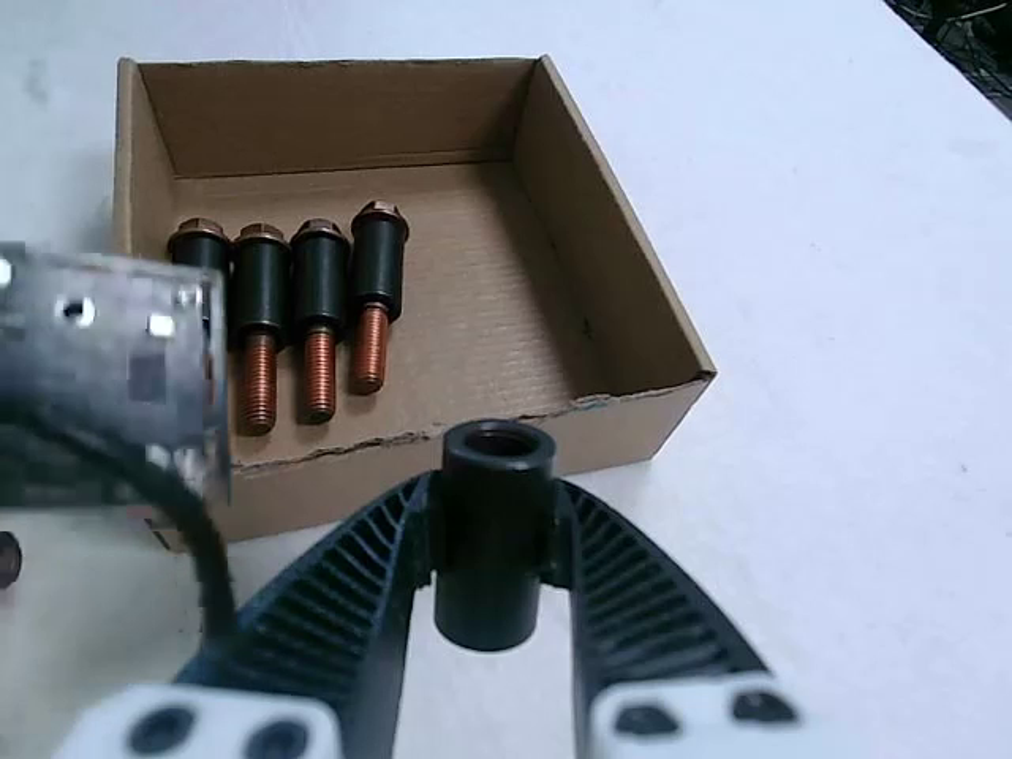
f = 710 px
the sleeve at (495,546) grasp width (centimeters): 2.5
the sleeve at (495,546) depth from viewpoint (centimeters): 12.3
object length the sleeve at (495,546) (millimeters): 42
